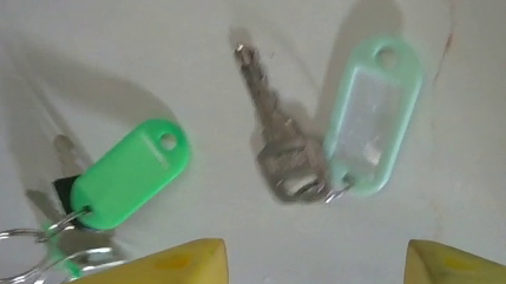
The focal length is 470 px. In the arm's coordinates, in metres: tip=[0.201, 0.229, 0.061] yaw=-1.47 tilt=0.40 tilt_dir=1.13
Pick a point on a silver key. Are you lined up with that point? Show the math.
Silver key: pixel (293, 162)
Spot straight below the gripper: (372, 169)
Offset right in the image ~ -0.025 m
Offset up in the image ~ -0.001 m
Image right, in the arm's axes = (cos(yaw), sin(yaw)) = (cos(-1.47), sin(-1.47)) = (0.101, -0.995)
Image up, in the arm's axes = (-sin(yaw), cos(yaw)) = (0.995, 0.101)
Move = offset right * image right + offset up * image up = -0.025 * (0.101, -0.995) + (-0.001) * (0.995, 0.101) = (-0.004, 0.025) m
Goal = tip + move = (0.201, 0.229) + (-0.004, 0.025) = (0.197, 0.254) m
Length of the move = sqrt((-0.004)**2 + 0.025**2) = 0.025 m
Lined up (within 0.02 m)? 0.025 >= 0.02, so no
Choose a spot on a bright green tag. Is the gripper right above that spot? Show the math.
Bright green tag: pixel (151, 154)
Spot straight below the gripper: (372, 169)
Offset right in the image ~ -0.077 m
Offset up in the image ~ -0.005 m (measured parallel to the ground, though from here the point appears above the landing spot)
Image right, in the arm's axes = (cos(yaw), sin(yaw)) = (cos(-1.47), sin(-1.47)) = (0.101, -0.995)
Image up, in the arm's axes = (-sin(yaw), cos(yaw)) = (0.995, 0.101)
Move = offset right * image right + offset up * image up = -0.077 * (0.101, -0.995) + (-0.005) * (0.995, 0.101) = (-0.013, 0.076) m
Goal = tip + move = (0.201, 0.229) + (-0.013, 0.076) = (0.188, 0.305) m
Length of the move = sqrt((-0.013)**2 + 0.076**2) = 0.077 m
Lined up (within 0.02 m)? 0.077 >= 0.02, so no
